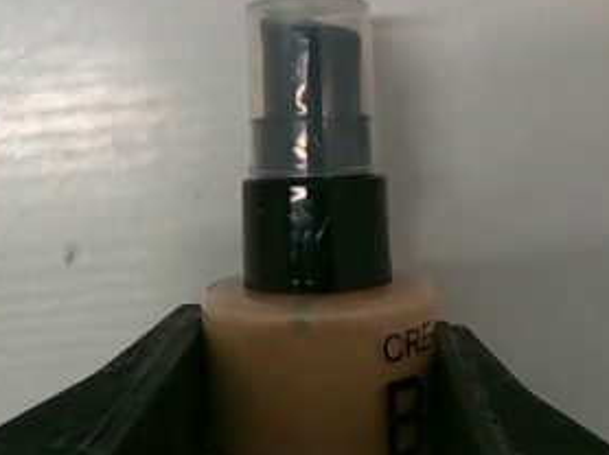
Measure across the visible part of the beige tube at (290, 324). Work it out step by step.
Physical size ≈ 3.4 cm
Edge pixels: (204, 324), (434, 324)
Size in pixels = 434 − 204 = 230 px
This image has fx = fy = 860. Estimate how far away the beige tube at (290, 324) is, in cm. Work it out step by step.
Depth = focal length × physical size / size in pixels = 860 × 3.4 / 230 = 12.7 cm
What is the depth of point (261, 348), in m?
0.120
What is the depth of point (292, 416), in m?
0.121
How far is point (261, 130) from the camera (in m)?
0.126
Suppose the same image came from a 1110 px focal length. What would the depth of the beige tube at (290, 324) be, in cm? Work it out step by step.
Depth = focal length × physical size / size in pixels = 1110 × 3.4 / 230 = 16.4 cm
